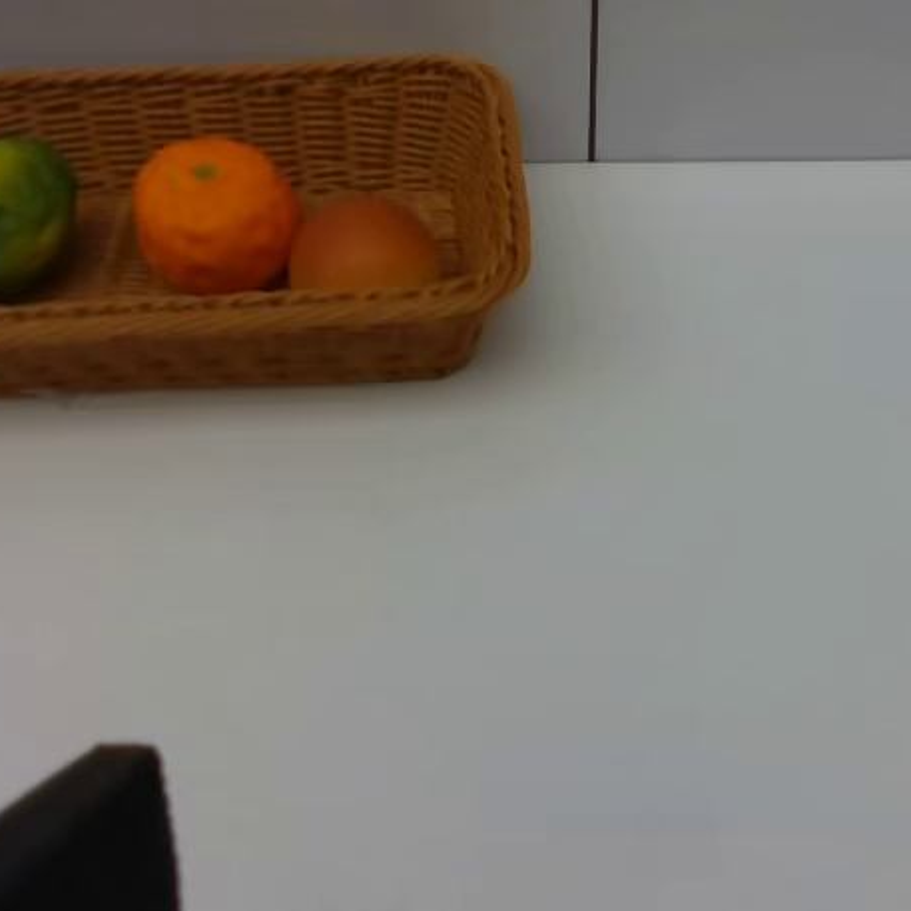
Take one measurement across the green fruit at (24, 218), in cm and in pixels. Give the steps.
True size ≈ 6.4 cm
Edge pixels: (24, 140), (24, 288)
Size in the image = 288 − 140 = 148 px
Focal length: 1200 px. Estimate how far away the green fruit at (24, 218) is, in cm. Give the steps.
Distance = focal length × true size / size in the image = 1200 × 6.4 / 148 = 51.9 cm
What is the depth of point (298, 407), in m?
0.531
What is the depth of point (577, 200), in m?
0.642
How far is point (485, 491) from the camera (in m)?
0.498
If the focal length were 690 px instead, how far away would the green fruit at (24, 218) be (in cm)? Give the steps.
Distance = focal length × true size / size in the image = 690 × 6.4 / 148 = 29.8 cm
